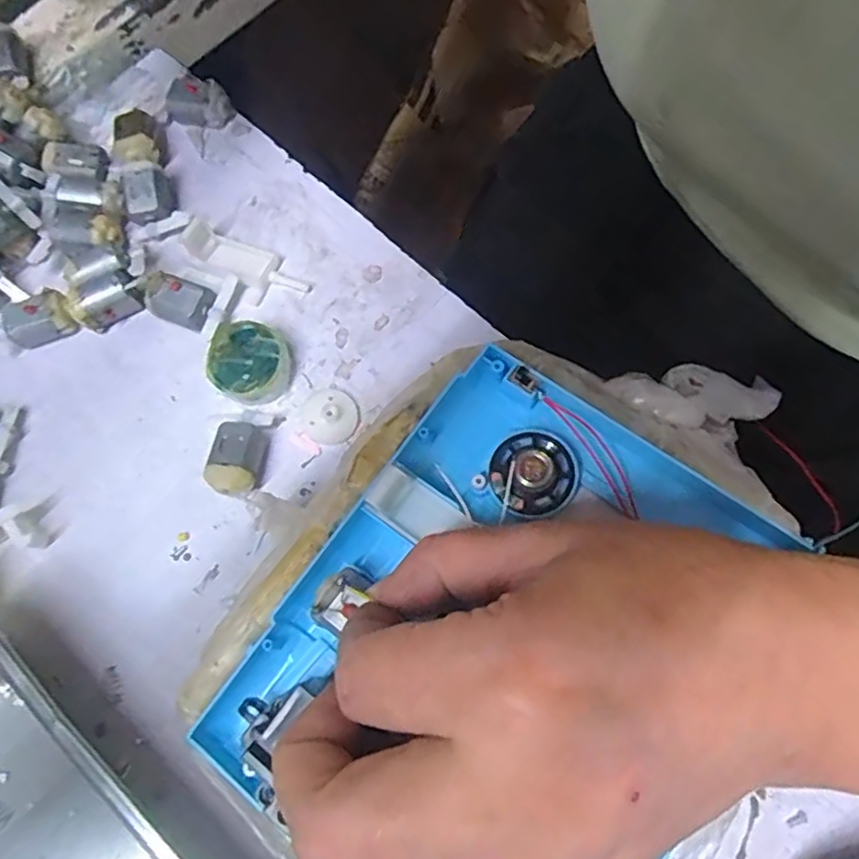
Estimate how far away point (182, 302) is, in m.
0.277
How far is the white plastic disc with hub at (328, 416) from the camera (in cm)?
27.0
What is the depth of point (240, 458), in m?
0.253
